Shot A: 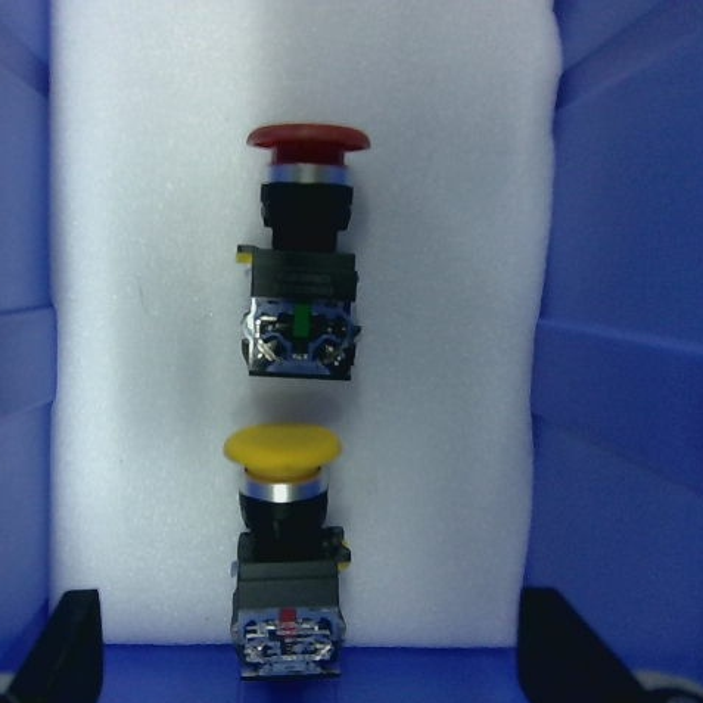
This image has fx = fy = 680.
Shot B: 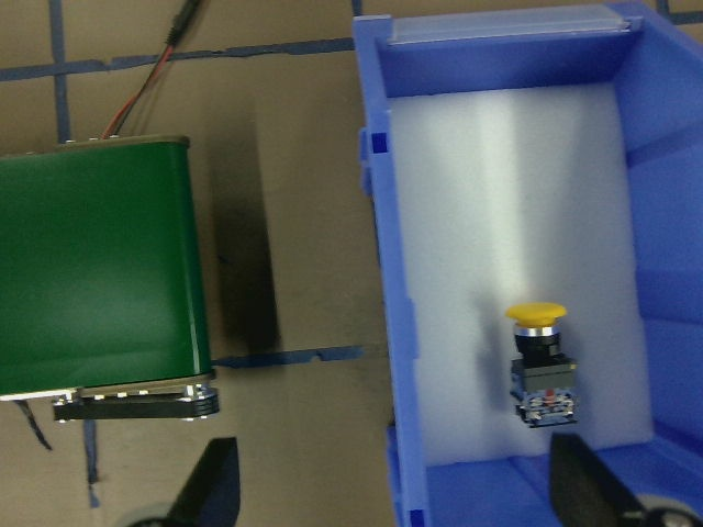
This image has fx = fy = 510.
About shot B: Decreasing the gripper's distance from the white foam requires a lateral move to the right.
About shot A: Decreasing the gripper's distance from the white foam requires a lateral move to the left.
